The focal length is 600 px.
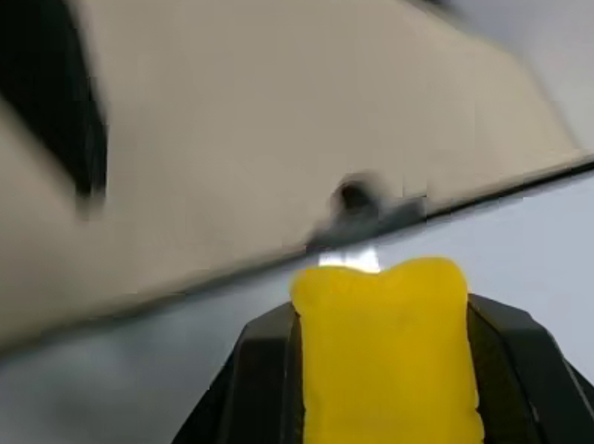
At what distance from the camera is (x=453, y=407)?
83mm

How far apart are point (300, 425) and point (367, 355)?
19mm

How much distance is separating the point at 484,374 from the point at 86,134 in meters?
0.087

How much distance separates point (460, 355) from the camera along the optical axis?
0.088 meters

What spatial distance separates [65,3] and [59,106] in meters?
0.019

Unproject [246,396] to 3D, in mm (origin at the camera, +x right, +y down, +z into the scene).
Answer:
(-6, 21, 70)

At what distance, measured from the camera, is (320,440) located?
0.267ft

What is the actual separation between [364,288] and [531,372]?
0.108 ft

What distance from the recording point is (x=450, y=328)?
0.300 feet

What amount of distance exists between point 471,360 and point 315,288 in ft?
0.090

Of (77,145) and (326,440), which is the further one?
(77,145)

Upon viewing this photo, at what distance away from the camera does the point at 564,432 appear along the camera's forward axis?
6.3 cm

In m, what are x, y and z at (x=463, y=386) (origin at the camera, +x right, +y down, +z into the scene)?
(0.025, 0.024, 0.085)

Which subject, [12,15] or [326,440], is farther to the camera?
[12,15]

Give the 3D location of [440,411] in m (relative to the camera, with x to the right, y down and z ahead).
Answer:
(0.021, 0.027, 0.083)

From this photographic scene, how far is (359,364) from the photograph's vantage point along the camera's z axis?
0.290 feet

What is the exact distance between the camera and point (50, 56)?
4.58 inches

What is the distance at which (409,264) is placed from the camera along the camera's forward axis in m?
0.103

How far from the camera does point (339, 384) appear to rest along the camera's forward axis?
0.087m

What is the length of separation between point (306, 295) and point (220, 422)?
0.107ft
